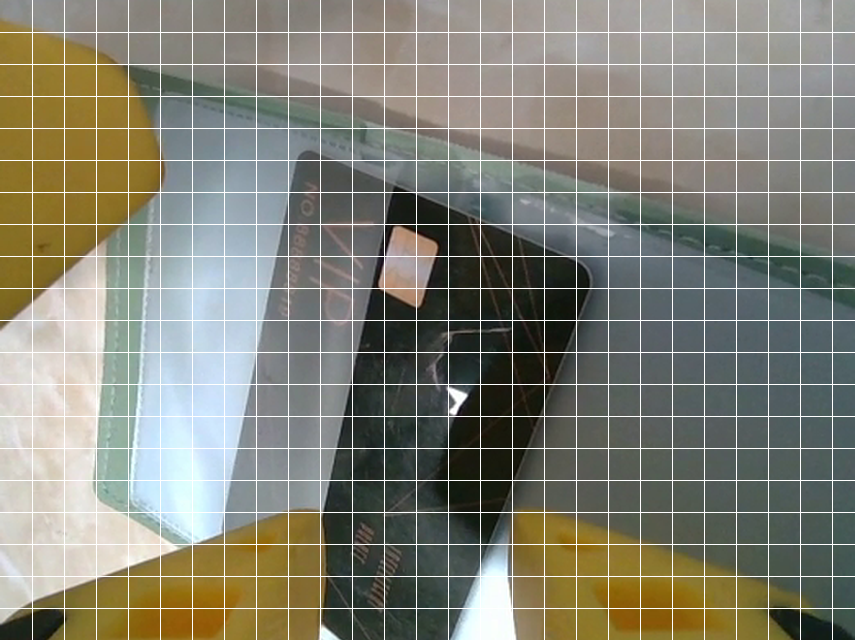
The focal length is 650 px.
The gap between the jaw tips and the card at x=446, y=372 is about 2.6 centimetres.
